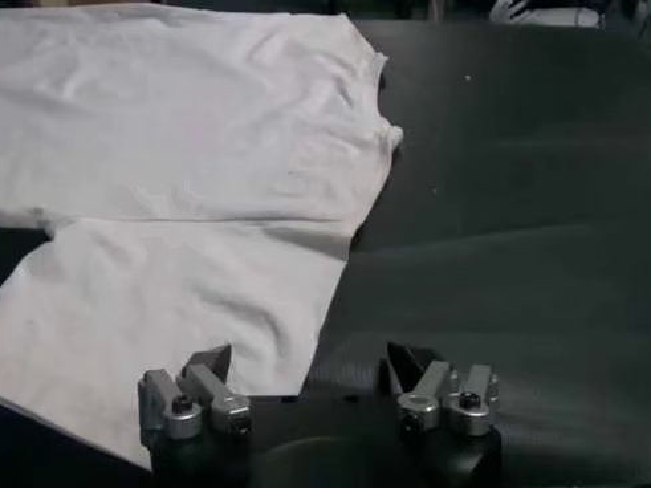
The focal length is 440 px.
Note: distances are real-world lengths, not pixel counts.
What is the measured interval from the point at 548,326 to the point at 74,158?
35.1 centimetres

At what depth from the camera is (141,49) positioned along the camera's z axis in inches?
18.59

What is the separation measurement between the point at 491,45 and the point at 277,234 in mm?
415

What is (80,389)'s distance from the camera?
8.03 inches

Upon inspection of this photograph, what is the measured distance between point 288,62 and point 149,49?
158 mm

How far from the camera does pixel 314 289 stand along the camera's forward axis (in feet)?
0.854

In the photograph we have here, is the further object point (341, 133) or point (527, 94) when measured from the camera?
point (527, 94)

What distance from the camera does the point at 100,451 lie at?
0.188 metres

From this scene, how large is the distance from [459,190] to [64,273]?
0.277 meters

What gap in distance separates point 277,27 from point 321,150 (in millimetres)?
254

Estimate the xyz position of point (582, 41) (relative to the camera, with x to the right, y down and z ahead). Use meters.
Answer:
(0.317, -0.250, 0.568)

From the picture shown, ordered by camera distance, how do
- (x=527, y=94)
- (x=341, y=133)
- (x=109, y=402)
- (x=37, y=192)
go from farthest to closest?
(x=527, y=94), (x=341, y=133), (x=37, y=192), (x=109, y=402)

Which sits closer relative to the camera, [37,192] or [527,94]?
[37,192]

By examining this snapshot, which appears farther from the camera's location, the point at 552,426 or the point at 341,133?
the point at 341,133

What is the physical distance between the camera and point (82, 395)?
7.93 inches

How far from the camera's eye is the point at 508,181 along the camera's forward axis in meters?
0.352

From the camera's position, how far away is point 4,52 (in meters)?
0.457

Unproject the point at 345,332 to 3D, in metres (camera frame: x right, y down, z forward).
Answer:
(0.010, 0.048, 0.241)

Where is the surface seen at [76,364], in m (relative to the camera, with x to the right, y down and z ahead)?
(-0.128, 0.062, 0.213)

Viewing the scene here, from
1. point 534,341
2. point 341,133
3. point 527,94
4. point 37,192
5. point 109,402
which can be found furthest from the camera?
point 527,94

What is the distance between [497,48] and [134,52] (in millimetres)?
421

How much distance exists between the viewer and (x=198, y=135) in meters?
0.365

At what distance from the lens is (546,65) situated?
511 millimetres
